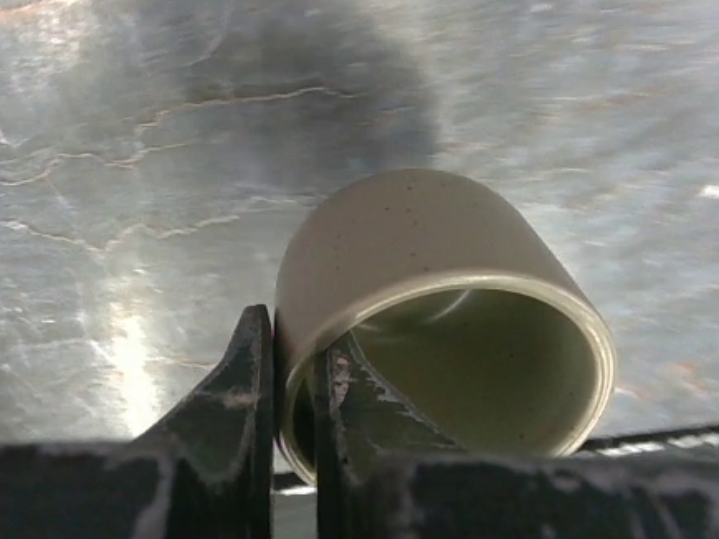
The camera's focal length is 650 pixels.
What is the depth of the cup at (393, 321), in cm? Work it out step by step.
True size ≈ 5.9 cm
Edge pixels: (276, 334), (587, 301)
Size in pixels = √((587 − 276)² + (334 − 301)²) = 313 px
Depth = focal length × true size ÷ size in pixels = 650 × 5.9 ÷ 313 = 12.3 cm
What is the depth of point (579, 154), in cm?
18.8
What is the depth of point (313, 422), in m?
0.126
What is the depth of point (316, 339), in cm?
11.6
